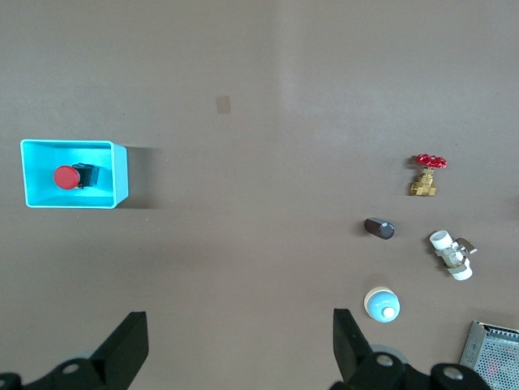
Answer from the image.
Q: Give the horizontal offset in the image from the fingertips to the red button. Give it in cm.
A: 29.5 cm to the left.
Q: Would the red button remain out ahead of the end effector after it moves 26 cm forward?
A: yes
